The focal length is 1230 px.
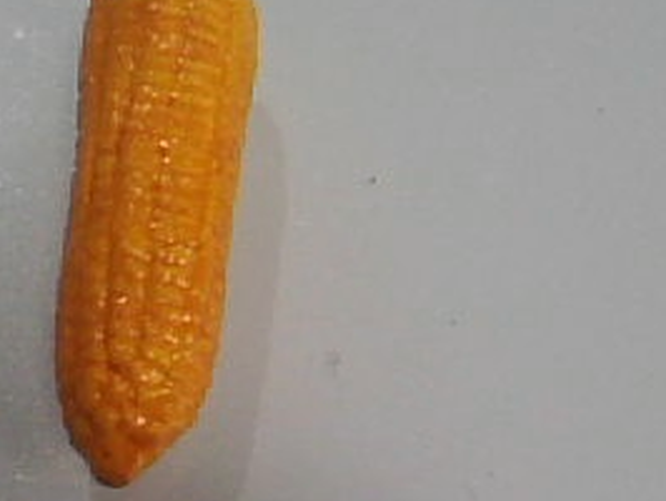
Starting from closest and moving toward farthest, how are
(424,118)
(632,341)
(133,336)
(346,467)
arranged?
1. (133,336)
2. (346,467)
3. (632,341)
4. (424,118)

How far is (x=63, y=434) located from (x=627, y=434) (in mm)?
139

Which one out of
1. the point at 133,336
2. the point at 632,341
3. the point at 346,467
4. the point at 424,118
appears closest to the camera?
the point at 133,336

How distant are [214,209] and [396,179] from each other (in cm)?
6.7

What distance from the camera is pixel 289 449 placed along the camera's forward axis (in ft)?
0.987

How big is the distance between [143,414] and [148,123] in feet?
0.223

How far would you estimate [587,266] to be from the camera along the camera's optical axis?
33.3cm

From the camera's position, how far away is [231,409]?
0.996 feet

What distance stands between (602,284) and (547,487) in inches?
2.26

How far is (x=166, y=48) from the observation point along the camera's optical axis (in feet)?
0.963

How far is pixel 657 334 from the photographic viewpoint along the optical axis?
0.327 metres

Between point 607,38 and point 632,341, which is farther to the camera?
point 607,38

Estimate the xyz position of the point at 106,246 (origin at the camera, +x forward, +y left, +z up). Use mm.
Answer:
(276, 51, 1)

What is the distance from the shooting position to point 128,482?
0.274m

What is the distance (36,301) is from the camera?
30.9cm

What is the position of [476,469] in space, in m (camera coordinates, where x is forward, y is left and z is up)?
(0.305, -0.035, -0.054)

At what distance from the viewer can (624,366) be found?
322mm

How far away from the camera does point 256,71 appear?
34.6 centimetres

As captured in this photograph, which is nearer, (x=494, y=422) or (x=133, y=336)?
(x=133, y=336)

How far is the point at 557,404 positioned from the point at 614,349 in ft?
0.072

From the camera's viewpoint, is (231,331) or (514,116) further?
(514,116)

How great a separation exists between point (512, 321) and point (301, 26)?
10.3 cm

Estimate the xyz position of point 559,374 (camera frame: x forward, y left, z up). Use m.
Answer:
(0.318, -0.056, -0.031)
